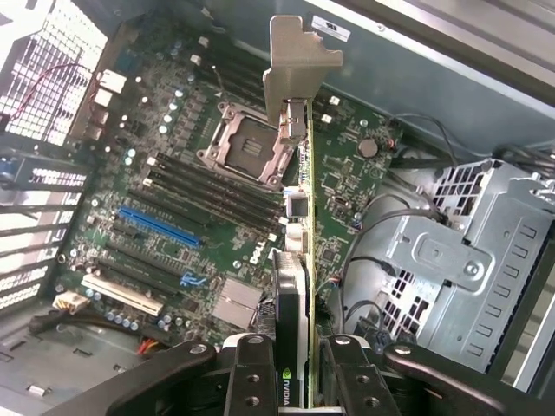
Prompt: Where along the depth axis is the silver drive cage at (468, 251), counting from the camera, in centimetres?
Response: 29.4 cm.

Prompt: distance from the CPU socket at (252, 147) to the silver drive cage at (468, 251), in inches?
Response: 9.0 in.

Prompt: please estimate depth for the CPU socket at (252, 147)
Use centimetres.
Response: 36.3 cm.

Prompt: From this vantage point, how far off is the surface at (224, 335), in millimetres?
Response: 371 mm.

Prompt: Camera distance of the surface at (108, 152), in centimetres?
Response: 35.9 cm.

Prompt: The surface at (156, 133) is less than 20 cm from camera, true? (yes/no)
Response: No.

